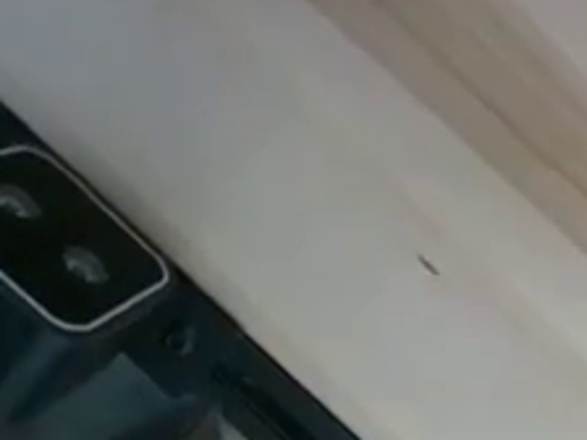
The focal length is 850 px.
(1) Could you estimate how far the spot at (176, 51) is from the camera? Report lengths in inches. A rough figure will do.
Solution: Its depth is about 8 in.
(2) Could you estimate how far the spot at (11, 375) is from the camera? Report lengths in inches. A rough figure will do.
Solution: Its depth is about 6 in.
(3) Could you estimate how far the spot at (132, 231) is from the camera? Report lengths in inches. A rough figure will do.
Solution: Its depth is about 8 in.
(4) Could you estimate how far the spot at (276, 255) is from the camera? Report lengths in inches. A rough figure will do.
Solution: Its depth is about 8 in.
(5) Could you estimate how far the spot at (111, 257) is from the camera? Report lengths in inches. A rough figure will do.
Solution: Its depth is about 7 in.
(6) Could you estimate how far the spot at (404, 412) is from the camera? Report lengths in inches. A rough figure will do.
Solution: Its depth is about 8 in.
